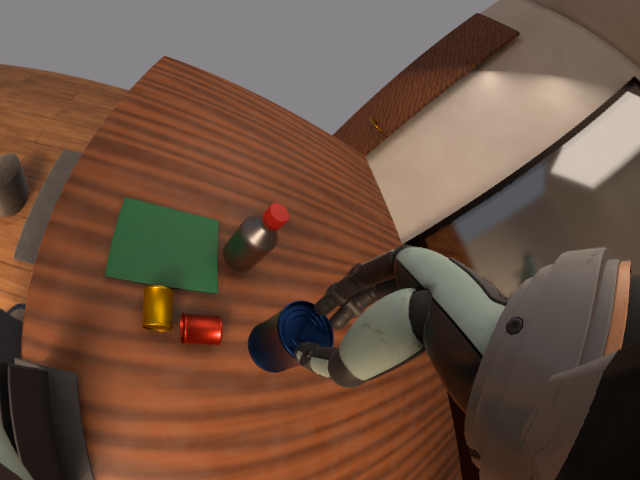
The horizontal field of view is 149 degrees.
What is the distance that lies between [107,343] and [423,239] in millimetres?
1171

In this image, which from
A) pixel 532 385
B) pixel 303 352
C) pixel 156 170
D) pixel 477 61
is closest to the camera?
pixel 532 385

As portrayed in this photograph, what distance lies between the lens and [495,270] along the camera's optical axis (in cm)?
79.0

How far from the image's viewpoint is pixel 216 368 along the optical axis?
0.29 meters

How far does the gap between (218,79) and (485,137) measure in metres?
1.23

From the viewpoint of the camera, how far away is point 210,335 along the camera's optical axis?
0.28 metres

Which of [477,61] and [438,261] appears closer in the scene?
[438,261]

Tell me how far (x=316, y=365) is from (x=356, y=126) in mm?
1781

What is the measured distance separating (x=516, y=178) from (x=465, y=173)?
0.970 ft

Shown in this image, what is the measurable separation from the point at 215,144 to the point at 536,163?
1.17 meters

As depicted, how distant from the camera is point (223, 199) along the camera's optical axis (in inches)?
17.71

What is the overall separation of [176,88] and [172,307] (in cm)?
60.1

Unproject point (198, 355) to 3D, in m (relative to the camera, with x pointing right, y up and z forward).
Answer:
(-0.170, -0.161, 0.282)

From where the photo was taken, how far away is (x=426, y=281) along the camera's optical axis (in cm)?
7.7

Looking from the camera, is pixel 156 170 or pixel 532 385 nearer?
pixel 532 385

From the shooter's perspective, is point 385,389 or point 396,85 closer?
point 385,389

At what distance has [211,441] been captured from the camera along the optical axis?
22.1 centimetres

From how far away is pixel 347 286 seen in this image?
0.15m

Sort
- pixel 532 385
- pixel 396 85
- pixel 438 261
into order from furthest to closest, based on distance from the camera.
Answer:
pixel 396 85, pixel 438 261, pixel 532 385

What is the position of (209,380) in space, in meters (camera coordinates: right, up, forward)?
(-0.154, -0.195, 0.272)

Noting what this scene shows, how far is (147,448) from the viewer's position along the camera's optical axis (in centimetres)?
16.1

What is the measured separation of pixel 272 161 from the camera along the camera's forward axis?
62.2 centimetres

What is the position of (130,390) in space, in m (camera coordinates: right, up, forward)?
(-0.235, -0.187, 0.192)
